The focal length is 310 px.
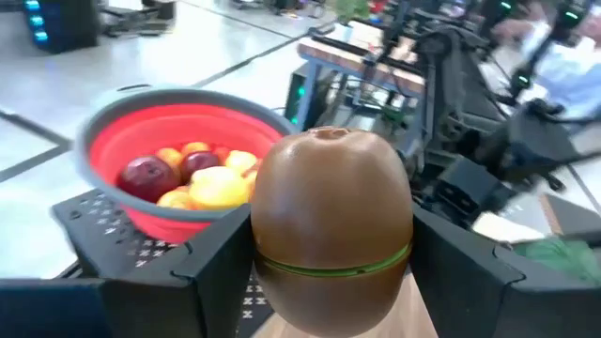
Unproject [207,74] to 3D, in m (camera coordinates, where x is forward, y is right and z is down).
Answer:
(2.897, -0.911, -0.931)

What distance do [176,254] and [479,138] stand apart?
1.247ft

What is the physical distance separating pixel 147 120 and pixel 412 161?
387 mm

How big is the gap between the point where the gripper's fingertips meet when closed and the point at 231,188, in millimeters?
140

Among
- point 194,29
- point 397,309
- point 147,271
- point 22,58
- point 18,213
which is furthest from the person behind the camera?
point 194,29

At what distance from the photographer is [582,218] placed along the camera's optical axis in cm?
227.0

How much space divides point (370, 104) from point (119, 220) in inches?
96.33

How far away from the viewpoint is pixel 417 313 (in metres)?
0.44

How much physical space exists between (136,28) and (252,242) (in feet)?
14.00

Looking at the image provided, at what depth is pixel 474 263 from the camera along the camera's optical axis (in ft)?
0.22

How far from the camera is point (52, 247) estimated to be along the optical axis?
127.2 cm

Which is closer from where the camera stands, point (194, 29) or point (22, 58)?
point (22, 58)

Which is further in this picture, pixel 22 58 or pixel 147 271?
pixel 22 58

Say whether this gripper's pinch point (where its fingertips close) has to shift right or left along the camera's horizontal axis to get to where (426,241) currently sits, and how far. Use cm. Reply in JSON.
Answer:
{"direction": "right", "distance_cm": 2.6}

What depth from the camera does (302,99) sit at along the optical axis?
1596mm

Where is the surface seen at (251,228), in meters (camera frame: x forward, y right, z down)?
(0.098, -0.016, 0.018)

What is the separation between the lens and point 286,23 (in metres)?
4.98

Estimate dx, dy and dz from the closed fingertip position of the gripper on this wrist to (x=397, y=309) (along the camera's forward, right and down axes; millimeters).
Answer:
(328, 127, 179)

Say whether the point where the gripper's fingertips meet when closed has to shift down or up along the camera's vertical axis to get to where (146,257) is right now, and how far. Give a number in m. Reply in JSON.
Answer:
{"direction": "down", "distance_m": 0.056}

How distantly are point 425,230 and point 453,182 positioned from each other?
0.24 meters

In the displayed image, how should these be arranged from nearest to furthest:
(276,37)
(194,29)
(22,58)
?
(22,58), (194,29), (276,37)

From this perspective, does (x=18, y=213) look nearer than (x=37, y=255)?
No

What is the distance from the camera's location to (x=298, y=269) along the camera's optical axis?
80 mm

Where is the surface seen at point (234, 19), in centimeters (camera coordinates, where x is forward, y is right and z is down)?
(465.2, -104.8, -235.0)

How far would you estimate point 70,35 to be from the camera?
8.918 feet

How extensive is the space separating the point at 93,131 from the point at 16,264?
54.44 inches

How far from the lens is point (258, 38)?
4.16 metres
